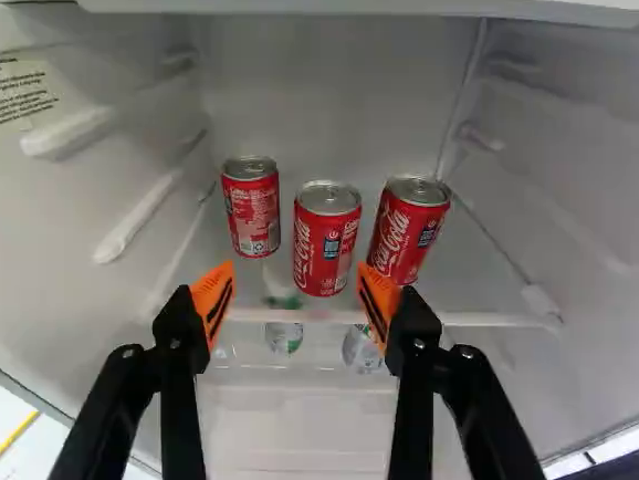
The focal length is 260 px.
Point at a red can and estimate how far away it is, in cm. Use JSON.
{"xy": [327, 206], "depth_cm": 21.3}
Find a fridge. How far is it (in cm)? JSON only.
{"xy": [100, 76], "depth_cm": 18.8}
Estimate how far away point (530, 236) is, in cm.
27.8
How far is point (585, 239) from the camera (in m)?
0.221
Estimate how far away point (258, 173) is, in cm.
25.4
